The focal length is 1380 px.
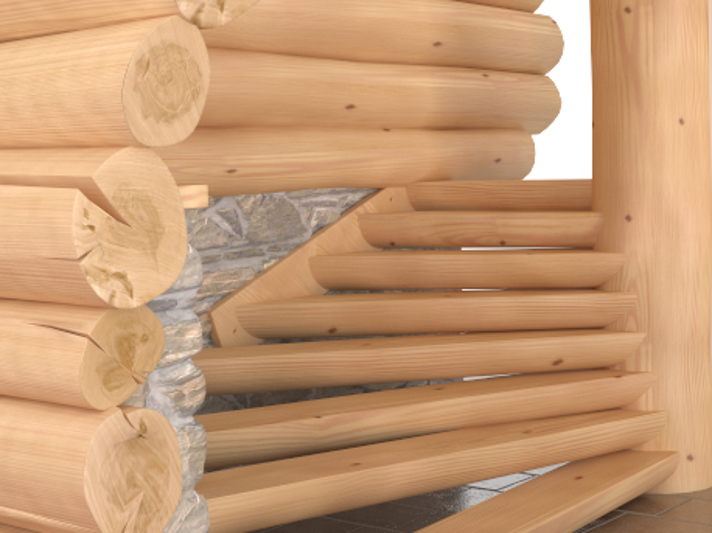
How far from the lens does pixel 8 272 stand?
157 inches

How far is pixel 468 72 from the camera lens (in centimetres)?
744

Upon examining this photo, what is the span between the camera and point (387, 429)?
18.5 feet

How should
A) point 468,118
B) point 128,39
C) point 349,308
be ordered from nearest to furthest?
point 128,39 < point 349,308 < point 468,118

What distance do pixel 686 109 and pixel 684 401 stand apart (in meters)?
1.35

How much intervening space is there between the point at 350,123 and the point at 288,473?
89.3 inches

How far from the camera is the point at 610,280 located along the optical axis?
6438 millimetres

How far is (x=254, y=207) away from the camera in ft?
20.6

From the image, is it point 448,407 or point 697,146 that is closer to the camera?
point 448,407

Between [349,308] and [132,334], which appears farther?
[349,308]

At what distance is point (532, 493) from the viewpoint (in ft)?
18.5

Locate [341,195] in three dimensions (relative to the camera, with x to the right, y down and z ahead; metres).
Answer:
(-0.07, -0.35, 6.81)

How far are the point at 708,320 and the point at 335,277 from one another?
1.77 metres

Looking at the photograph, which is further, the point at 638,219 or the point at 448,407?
the point at 638,219

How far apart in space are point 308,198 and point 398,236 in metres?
0.51

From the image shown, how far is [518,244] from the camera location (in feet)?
21.9

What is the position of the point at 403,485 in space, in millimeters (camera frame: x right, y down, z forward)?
(178, 819, 5175)

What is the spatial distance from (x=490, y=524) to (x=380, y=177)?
2213 mm

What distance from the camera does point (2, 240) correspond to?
12.9 ft

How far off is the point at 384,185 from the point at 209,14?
3.18m

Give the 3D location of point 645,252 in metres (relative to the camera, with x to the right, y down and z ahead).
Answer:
(1.34, -0.07, 6.36)

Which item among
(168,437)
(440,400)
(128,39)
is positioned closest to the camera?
(128,39)

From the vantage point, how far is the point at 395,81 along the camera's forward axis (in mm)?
6869
